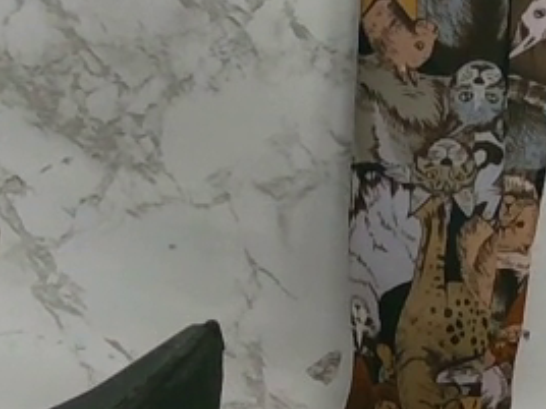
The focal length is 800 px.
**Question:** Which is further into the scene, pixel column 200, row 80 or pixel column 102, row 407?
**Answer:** pixel column 200, row 80

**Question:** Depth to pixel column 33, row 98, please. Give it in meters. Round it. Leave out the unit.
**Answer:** 0.20

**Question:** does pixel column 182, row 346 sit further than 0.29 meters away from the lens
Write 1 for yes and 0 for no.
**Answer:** 0

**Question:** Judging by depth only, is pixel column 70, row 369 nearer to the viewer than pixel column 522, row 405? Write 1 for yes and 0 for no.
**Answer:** 0

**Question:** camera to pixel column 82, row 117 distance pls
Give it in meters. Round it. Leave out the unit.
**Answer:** 0.19

